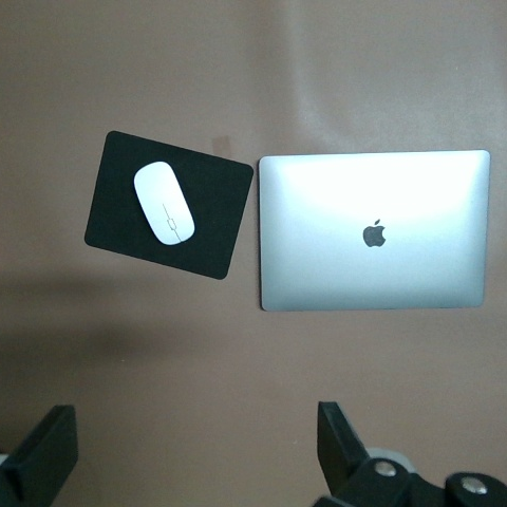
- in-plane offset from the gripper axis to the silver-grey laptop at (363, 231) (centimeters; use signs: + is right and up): 20, 6
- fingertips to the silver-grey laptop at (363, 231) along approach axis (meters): 0.39
